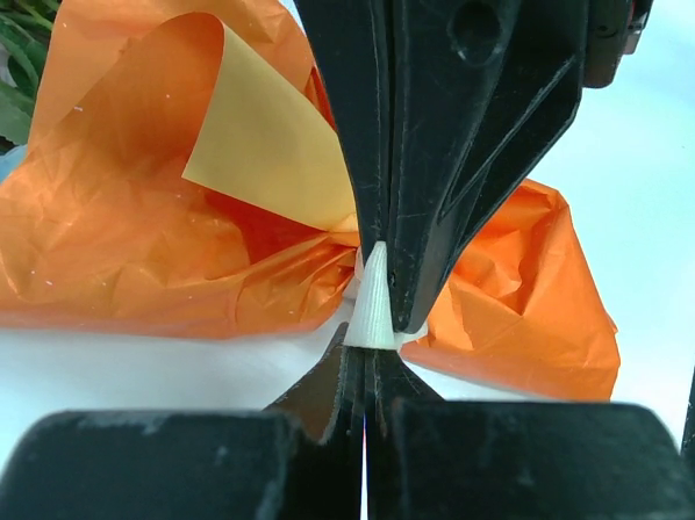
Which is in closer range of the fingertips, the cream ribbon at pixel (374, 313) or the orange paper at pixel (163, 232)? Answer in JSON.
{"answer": "cream ribbon"}

